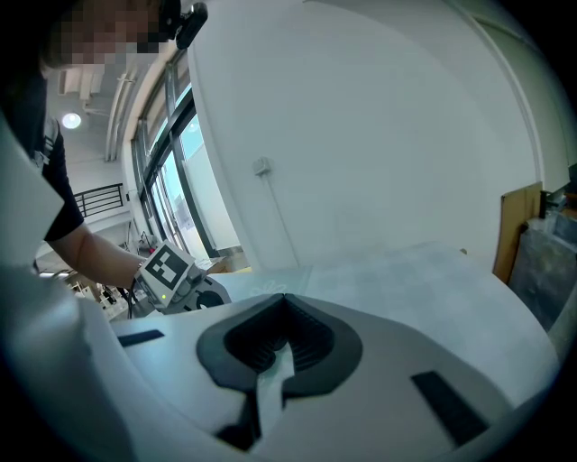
Estimate the camera's range to pixel (265, 274). (in cm) No need to be exact.
53 centimetres

Estimate the camera's range to pixel (352, 263). (in cm) No need to be exact.
39 centimetres

Estimate the camera's range to pixel (240, 165). (in cm) No need to be exact.
77 centimetres

